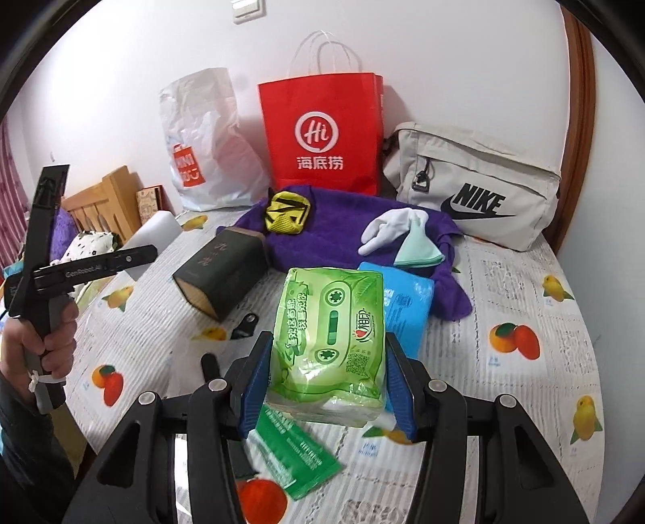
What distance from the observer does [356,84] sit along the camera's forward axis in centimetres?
34.2

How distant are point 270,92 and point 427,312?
1.548 feet

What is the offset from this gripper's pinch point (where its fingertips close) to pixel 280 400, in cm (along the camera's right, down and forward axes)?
(-2.1, 1.7, -3.6)

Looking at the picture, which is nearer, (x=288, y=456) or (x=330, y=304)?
(x=330, y=304)

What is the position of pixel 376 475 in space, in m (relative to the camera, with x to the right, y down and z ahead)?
(0.042, 0.173, 0.159)

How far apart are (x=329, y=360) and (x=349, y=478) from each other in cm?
15.3

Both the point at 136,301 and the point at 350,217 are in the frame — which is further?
the point at 350,217

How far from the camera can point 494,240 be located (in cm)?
38.5

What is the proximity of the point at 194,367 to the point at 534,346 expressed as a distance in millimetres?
410

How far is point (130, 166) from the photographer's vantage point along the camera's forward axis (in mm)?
716

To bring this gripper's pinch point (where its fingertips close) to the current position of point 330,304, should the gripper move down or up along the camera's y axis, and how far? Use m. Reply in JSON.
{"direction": "up", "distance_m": 0.023}

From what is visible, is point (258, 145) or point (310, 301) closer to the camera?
point (310, 301)

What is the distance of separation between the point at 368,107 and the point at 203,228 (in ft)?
1.347

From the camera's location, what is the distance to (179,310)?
31.7cm

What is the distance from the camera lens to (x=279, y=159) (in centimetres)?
48.3

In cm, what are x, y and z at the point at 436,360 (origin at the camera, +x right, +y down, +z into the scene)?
(11.8, 9.4, 24.1)

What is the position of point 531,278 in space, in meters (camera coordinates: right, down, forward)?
(0.347, 0.007, 0.317)

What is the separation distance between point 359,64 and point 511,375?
0.618 metres

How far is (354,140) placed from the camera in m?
0.415

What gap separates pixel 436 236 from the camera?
0.364 m

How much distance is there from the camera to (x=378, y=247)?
36.4 cm

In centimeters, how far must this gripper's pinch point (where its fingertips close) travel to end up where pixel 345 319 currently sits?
2.6

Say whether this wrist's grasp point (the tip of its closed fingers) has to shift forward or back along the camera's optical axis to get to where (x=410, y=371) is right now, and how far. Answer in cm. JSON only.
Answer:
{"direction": "back", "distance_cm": 4.8}

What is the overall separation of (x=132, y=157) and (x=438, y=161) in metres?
1.071

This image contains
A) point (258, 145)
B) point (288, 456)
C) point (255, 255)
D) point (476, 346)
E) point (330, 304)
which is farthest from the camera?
point (258, 145)

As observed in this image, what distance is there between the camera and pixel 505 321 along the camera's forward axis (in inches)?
10.38

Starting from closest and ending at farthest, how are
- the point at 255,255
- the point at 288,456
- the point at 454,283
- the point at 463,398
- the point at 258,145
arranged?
the point at 463,398 < the point at 288,456 < the point at 454,283 < the point at 255,255 < the point at 258,145
